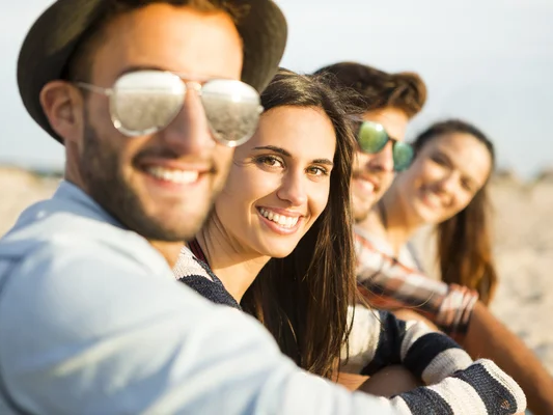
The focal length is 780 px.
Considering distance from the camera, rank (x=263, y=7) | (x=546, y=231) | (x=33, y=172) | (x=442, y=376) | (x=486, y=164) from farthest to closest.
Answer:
(x=33, y=172)
(x=546, y=231)
(x=486, y=164)
(x=442, y=376)
(x=263, y=7)

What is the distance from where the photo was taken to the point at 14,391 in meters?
1.28

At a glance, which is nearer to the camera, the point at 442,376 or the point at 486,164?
the point at 442,376

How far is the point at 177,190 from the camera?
1549mm

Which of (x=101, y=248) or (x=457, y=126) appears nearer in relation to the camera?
(x=101, y=248)

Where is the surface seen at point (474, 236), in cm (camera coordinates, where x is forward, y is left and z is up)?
(550, -139, -20)

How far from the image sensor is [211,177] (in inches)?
64.0

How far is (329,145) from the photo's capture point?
290cm

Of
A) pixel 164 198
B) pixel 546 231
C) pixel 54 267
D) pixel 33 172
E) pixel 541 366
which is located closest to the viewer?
pixel 54 267

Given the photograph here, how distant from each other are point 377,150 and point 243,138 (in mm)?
2875

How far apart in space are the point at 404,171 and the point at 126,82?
383 centimetres

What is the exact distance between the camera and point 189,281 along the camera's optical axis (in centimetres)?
237

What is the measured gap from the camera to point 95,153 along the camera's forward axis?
5.18 ft

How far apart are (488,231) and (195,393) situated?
4652 mm

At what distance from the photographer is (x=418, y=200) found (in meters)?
5.16

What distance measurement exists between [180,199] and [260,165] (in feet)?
4.20

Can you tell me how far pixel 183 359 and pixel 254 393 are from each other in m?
0.13

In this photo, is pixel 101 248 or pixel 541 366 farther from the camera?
pixel 541 366

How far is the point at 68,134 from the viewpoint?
5.52 ft

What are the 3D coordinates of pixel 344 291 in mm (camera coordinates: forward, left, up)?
(3109, -271, -331)

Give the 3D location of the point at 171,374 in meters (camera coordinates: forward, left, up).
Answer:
(1.19, 0.16, -0.25)

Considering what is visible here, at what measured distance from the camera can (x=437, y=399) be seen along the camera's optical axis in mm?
2310

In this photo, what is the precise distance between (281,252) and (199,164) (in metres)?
1.30
